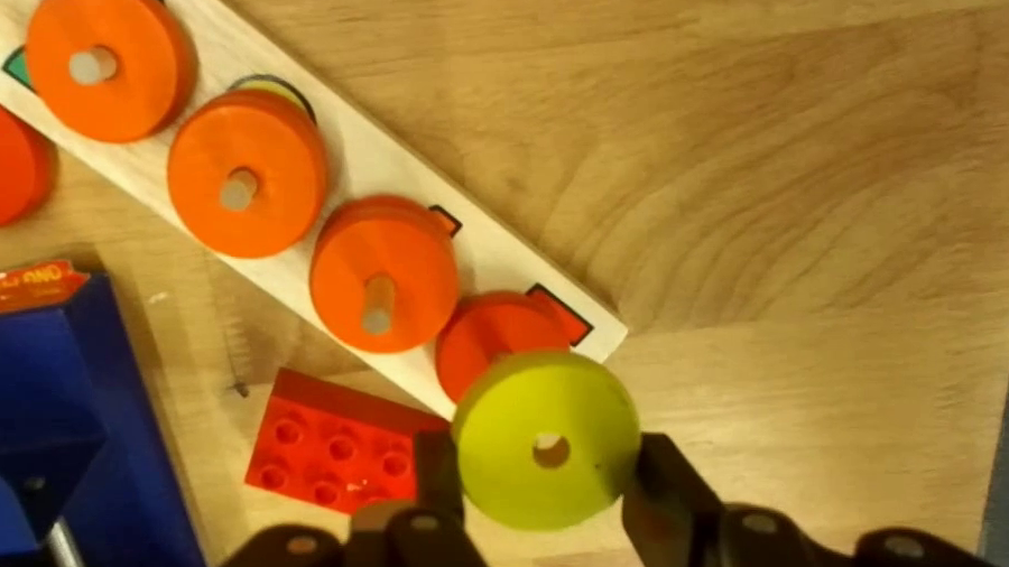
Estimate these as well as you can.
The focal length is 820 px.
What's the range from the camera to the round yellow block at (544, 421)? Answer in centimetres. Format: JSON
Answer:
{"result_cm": 15.6}
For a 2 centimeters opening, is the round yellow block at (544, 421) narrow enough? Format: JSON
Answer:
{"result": false}
